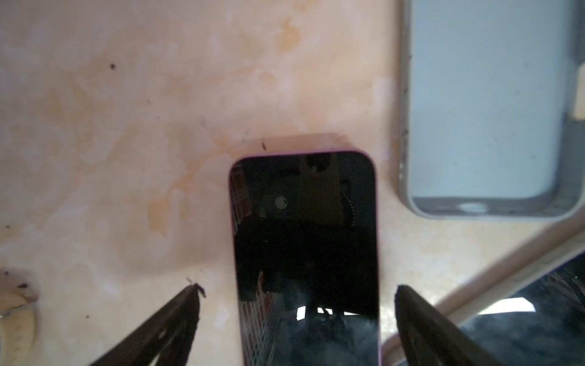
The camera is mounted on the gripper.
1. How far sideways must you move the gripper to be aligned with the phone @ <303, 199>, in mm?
4 millimeters right
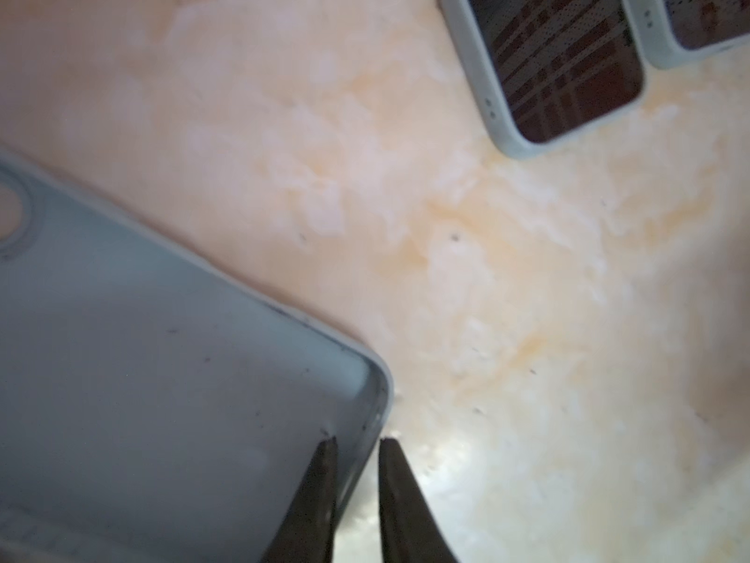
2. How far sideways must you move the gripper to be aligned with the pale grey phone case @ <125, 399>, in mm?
61 millimeters left
